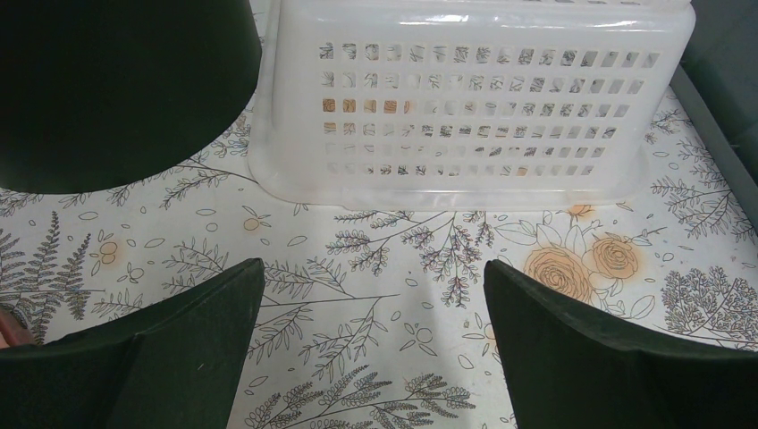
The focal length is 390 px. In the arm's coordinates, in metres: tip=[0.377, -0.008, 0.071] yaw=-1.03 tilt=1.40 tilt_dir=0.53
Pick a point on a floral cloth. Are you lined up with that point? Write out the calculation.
Floral cloth: pixel (372, 352)
Spot straight below the gripper: (370, 313)
Error right in the picture ≈ 0.002 m
Error up in the picture ≈ -0.021 m
Picture right, in the arm's axes = (cos(yaw), sin(yaw)) = (cos(-1.03), sin(-1.03)) = (0.515, -0.857)
Picture up, in the arm's axes = (-sin(yaw), cos(yaw)) = (0.857, 0.515)
Move = error right * picture right + error up * picture up = 0.002 * (0.515, -0.857) + (-0.021) * (0.857, 0.515) = (-0.017, -0.013) m
New position = tip + move = (0.377, -0.008) + (-0.017, -0.013) = (0.360, -0.021) m
Length of the move = sqrt((-0.017)^2 + (-0.013)^2) = 0.021 m
Lined up (within 0.02 m)? 0.021 >= 0.02, so no
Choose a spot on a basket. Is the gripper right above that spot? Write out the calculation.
Basket: pixel (441, 105)
Spot straight below the gripper: (370, 313)
Error right in the picture ≈ 0.032 m
Error up in the picture ≈ 0.089 m
Picture right, in the arm's axes = (cos(yaw), sin(yaw)) = (cos(-1.03), sin(-1.03)) = (0.515, -0.857)
Picture up, in the arm's axes = (-sin(yaw), cos(yaw)) = (0.857, 0.515)
Move = error right * picture right + error up * picture up = 0.032 * (0.515, -0.857) + 0.089 * (0.857, 0.515) = (0.093, 0.018) m
New position = tip + move = (0.377, -0.008) + (0.093, 0.018) = (0.470, 0.010) m
Length of the move = sqrt(0.093^2 + 0.018^2) = 0.095 m
Lined up (within 0.02 m)? 0.095 >= 0.02, so no
